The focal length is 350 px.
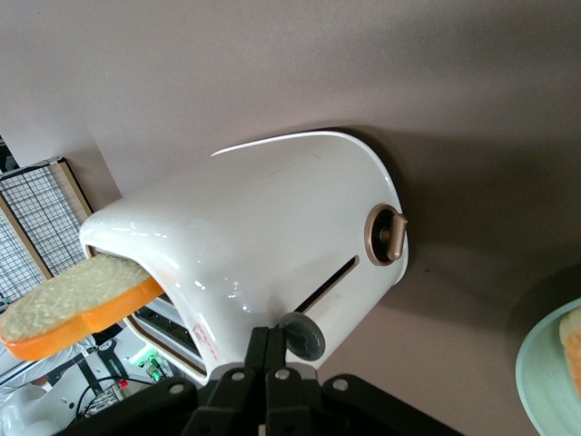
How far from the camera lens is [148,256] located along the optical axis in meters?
0.176

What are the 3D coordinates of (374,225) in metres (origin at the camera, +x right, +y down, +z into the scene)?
(0.049, 0.004, 0.215)

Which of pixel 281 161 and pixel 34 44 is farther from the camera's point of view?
pixel 34 44

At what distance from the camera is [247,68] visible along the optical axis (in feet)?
0.974

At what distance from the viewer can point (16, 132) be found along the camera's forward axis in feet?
3.520

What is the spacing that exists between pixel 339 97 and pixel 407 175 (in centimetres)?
7.3

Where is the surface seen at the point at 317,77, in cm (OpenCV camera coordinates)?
(1.7, -10.3, 25.5)

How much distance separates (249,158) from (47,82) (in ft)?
2.115

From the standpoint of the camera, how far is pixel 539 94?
172 mm

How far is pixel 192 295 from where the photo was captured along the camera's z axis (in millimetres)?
162

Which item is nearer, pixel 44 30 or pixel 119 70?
pixel 119 70

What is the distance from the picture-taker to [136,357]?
1013mm

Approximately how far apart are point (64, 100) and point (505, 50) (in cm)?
72.4

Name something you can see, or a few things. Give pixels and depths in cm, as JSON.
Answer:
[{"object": "toaster button", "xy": [302, 335], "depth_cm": 15.4}]

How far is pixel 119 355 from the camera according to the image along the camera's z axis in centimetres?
99.7

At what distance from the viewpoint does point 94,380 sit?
95.4 cm

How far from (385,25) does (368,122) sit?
6.0 cm

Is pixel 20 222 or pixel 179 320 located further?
pixel 20 222
